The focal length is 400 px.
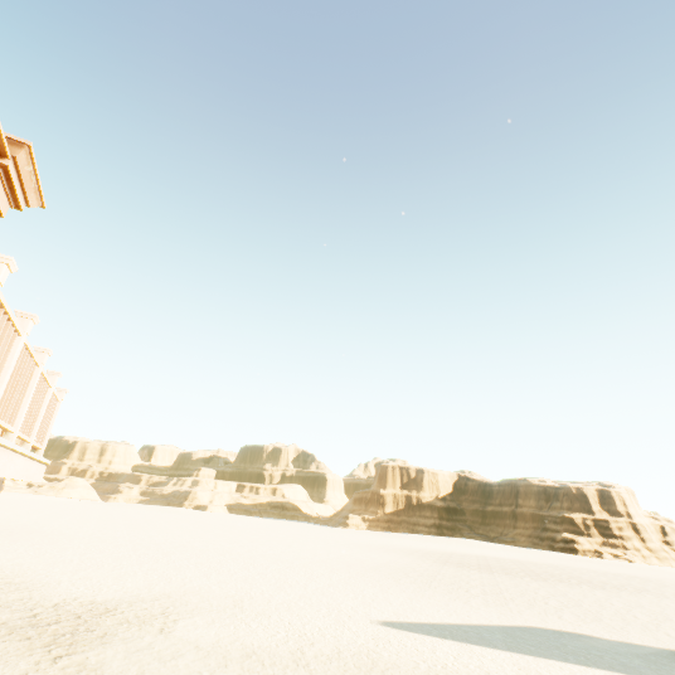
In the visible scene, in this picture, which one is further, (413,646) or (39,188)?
(413,646)

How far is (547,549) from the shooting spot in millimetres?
75773

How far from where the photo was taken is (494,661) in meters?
10.6

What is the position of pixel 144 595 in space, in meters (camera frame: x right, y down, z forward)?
(-6.58, 8.67, 13.16)

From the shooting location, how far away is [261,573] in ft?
65.6

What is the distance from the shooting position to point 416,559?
36.5 meters

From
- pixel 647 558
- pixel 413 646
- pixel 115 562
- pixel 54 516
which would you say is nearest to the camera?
pixel 413 646

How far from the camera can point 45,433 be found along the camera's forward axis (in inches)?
218

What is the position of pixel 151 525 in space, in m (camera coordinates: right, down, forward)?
(-20.48, 20.51, 42.71)

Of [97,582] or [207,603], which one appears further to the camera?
[97,582]

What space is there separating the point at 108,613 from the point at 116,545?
16.3 metres

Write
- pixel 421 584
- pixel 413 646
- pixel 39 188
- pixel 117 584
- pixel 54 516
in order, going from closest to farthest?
pixel 39 188
pixel 413 646
pixel 117 584
pixel 421 584
pixel 54 516

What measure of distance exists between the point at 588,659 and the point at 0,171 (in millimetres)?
18022

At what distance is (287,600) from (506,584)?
1783 centimetres

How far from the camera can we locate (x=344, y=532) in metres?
75.4

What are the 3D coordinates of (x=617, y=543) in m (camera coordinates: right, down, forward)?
(49.21, 36.44, 74.14)

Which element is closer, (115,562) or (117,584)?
(117,584)

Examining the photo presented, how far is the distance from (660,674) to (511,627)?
437 centimetres

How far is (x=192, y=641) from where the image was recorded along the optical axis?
9383 millimetres

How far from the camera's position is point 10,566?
49.8ft

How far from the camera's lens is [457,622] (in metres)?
14.4

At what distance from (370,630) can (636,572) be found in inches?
2221

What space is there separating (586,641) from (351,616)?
7.85m
